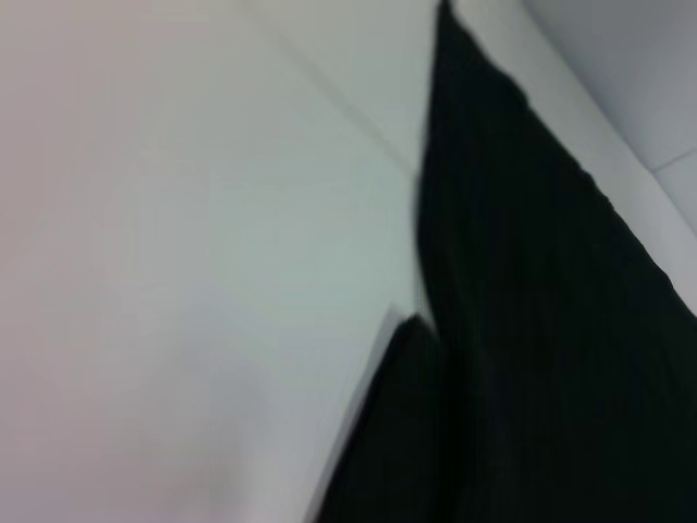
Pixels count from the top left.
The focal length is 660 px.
1. Distance of pixel (x=219, y=420) from the lens (inches)?
Around 8.5 inches.
2. i need the depth for pixel (x=490, y=230)
(in inches)
I'd estimate 17.5 inches.
3. Estimate how far pixel (x=122, y=482) lies from pixel (x=219, y=420) in the physical scene. (in inches)
approx 1.6 inches
4. What depth would a depth sensor at the camera report for pixel (x=691, y=26) (inches)?
34.3 inches from the camera.
5. does pixel (x=84, y=474) sit further than 5 inches away from the lens
Yes.
6. Pixel (x=122, y=482) further away than pixel (x=542, y=505)?
No.
7. I want to know how far pixel (x=490, y=230) is from pixel (x=691, y=26). (in inches)
approx 24.6 inches
